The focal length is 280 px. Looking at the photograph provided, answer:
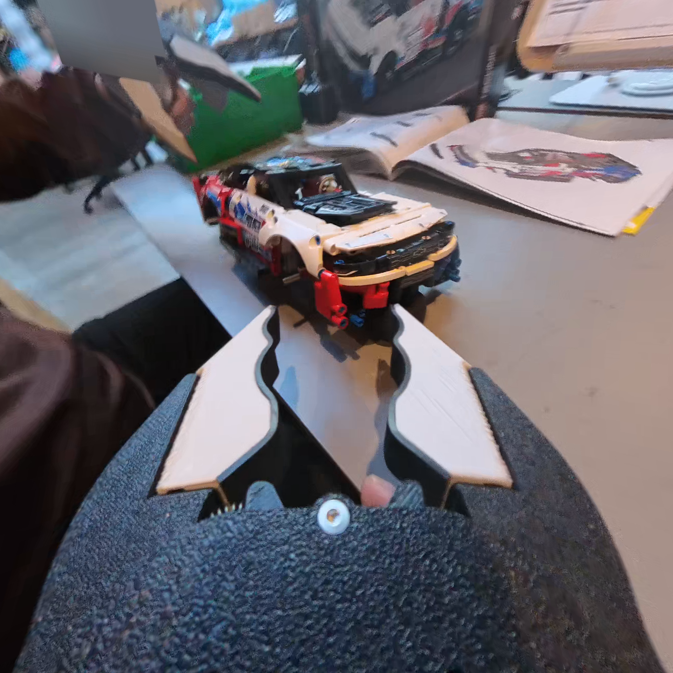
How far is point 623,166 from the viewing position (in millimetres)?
302

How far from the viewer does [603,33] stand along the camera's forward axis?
1.150 feet

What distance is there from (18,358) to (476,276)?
1.277 ft

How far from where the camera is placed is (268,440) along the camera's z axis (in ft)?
0.229

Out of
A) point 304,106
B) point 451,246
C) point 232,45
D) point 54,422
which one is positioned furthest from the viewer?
point 232,45

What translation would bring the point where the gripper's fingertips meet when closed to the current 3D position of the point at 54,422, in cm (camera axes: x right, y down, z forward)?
(-22.9, 8.4, 7.7)

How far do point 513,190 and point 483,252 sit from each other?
0.361ft

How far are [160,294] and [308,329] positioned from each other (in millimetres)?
349

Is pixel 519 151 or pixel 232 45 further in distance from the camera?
pixel 232 45

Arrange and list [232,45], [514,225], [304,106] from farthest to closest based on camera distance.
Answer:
1. [232,45]
2. [304,106]
3. [514,225]

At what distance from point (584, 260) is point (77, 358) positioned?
0.468 metres

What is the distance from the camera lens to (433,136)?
0.410m

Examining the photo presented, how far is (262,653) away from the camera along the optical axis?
0.123 feet

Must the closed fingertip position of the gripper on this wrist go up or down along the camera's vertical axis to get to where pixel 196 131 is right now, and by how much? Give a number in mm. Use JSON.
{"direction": "up", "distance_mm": 358}

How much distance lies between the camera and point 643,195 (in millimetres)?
267

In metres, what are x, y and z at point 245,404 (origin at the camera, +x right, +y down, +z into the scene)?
(-0.026, 0.019, 0.080)

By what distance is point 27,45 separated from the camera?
2.739 metres

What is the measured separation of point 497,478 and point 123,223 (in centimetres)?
306.1

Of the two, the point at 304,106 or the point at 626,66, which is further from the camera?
the point at 304,106

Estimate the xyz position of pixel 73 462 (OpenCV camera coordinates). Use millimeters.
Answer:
(-219, 105, 235)

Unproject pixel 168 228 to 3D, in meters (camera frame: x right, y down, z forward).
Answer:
(-0.245, -0.158, 0.412)

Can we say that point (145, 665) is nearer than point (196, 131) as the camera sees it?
Yes

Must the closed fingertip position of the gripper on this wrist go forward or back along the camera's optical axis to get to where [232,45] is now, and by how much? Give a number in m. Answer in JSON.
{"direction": "forward", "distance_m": 2.771}

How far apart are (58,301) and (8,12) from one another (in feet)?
10.462

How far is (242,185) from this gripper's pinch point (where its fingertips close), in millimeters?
189

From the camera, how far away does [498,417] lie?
0.077 metres

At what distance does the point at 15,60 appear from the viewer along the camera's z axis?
9.478 feet
